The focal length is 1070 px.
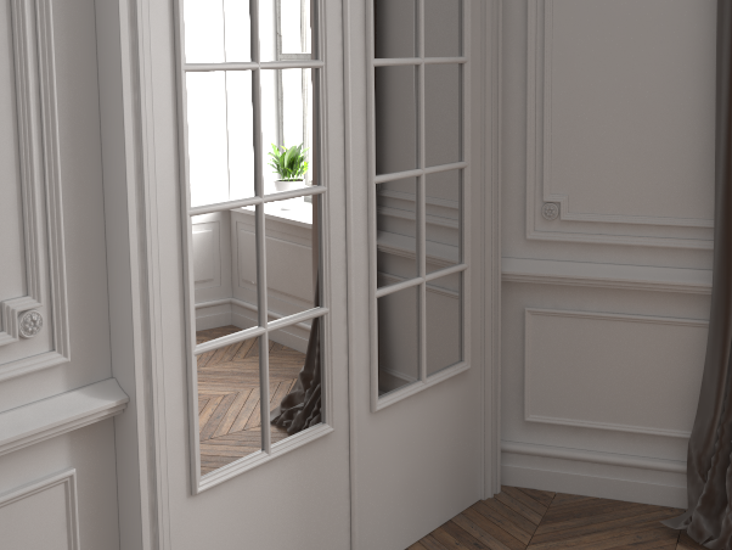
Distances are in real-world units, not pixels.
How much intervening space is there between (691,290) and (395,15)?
133 cm

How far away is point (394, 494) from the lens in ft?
10.9

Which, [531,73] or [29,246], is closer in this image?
[29,246]

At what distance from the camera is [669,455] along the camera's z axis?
12.0 ft

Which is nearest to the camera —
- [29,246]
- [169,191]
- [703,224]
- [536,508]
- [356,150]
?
[29,246]

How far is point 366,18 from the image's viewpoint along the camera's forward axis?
2.94m

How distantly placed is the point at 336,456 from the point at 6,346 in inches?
43.7

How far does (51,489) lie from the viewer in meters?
2.39

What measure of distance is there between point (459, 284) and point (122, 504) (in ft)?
4.49

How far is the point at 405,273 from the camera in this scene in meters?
3.25

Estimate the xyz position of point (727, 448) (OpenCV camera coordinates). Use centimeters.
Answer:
(116, 55, 343)

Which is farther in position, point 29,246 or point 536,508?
point 536,508

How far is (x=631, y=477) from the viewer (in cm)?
368

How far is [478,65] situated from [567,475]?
57.2 inches

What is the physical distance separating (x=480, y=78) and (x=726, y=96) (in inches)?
30.6

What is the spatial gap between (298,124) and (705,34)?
1.41 metres

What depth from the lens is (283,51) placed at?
2.71 metres

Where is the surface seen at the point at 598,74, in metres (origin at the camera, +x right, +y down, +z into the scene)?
(0.77, -0.66, 3.47)

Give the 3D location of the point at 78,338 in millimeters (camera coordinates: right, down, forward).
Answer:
(-620, 135, 2396)

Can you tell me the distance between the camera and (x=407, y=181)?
320 centimetres

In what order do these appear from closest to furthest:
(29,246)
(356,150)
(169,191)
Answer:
(29,246)
(169,191)
(356,150)

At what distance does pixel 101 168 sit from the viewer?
7.81 feet

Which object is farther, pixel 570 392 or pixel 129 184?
pixel 570 392
